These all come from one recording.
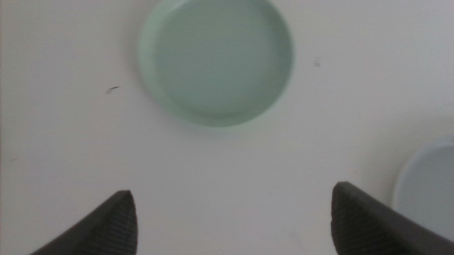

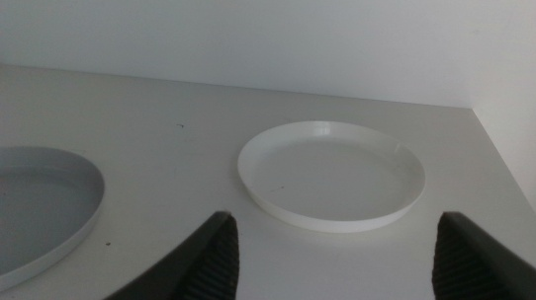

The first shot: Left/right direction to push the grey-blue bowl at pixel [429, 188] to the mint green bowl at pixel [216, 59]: left.
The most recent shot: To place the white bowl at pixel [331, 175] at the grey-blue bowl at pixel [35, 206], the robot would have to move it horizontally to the left in the image.
